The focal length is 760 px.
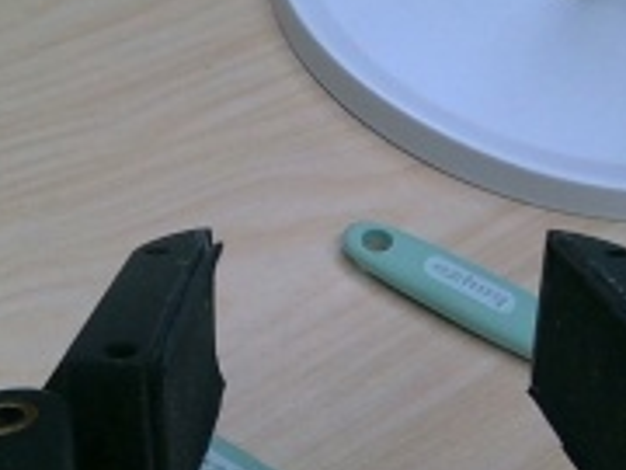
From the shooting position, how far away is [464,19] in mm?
254

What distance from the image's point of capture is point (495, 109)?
227 millimetres

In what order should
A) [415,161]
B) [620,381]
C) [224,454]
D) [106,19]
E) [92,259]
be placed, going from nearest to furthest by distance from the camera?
[620,381]
[224,454]
[92,259]
[415,161]
[106,19]

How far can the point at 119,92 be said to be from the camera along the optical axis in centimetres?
23.0

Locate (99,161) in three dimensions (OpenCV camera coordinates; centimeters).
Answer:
(-5.9, -2.0, 21.1)

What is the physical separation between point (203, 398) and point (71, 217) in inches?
4.48

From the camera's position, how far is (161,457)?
3.09 inches

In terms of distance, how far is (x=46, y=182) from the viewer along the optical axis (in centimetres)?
20.4

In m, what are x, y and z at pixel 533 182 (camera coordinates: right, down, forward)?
(0.063, -0.014, 0.214)

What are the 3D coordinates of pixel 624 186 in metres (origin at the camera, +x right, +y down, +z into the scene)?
(0.088, -0.014, 0.212)

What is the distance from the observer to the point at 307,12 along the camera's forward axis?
9.64 inches

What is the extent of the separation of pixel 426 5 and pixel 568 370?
0.597 feet

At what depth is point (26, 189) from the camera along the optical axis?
7.96 inches

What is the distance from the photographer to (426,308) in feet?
0.63

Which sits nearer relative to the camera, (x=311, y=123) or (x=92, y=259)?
(x=92, y=259)

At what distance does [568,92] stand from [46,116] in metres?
0.16

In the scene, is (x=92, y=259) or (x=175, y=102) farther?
(x=175, y=102)

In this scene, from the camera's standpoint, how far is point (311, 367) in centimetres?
17.8

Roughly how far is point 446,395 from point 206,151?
0.317 feet

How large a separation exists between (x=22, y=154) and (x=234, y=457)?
0.11m

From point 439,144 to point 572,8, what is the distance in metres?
0.09

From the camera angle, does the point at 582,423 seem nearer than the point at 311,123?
Yes

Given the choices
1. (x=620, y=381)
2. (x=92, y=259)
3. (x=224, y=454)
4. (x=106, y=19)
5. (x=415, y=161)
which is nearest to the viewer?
(x=620, y=381)
